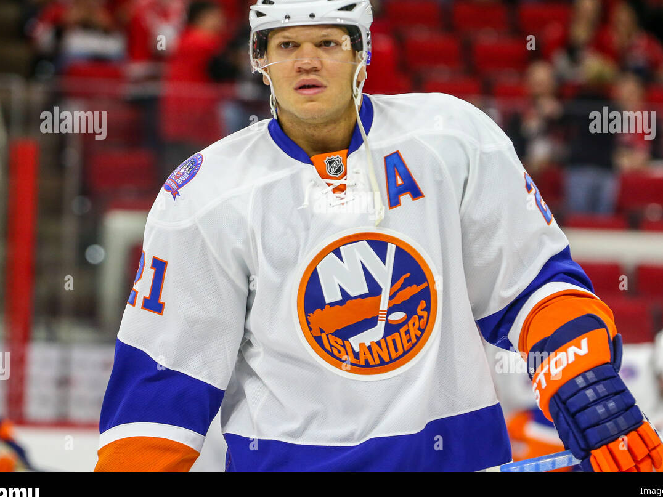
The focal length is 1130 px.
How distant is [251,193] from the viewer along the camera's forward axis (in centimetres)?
213

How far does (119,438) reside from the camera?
2.12 metres

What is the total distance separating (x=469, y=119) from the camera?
7.26ft

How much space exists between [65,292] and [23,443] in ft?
2.14

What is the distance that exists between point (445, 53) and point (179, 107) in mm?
2772

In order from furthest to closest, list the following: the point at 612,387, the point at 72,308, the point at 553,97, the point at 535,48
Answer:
the point at 535,48
the point at 553,97
the point at 72,308
the point at 612,387

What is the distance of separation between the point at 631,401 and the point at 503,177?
1.63 feet

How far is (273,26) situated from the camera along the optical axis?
2187 mm

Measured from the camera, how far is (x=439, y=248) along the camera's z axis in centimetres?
211

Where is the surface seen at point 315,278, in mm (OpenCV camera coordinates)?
(-29, 55, 2097)

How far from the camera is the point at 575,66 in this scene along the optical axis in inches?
283

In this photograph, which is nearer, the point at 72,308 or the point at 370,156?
the point at 370,156

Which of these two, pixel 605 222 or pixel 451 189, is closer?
pixel 451 189

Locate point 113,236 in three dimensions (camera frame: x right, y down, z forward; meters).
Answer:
(-0.94, -0.05, 4.90)

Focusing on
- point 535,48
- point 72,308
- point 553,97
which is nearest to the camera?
point 72,308

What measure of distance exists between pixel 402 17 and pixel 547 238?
5.70 m

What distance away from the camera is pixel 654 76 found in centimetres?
763

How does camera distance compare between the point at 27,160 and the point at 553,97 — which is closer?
the point at 27,160

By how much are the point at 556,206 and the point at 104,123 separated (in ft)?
7.17

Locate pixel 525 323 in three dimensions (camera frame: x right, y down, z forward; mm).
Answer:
(366, 141, 2126)

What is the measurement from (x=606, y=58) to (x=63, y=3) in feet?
11.6

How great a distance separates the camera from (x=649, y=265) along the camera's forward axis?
17.9ft

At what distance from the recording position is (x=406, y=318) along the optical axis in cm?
210
